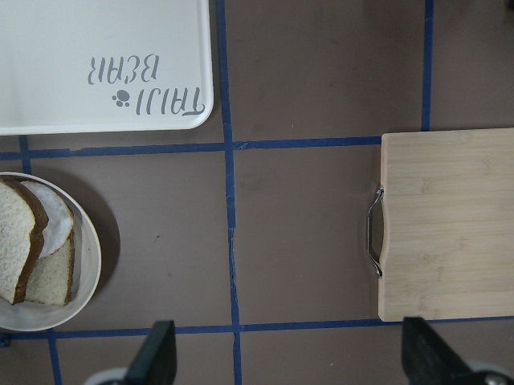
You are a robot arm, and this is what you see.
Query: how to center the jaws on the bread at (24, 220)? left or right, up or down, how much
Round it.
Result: 0.27 m left, 0.00 m up
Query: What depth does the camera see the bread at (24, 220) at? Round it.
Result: 0.41 m
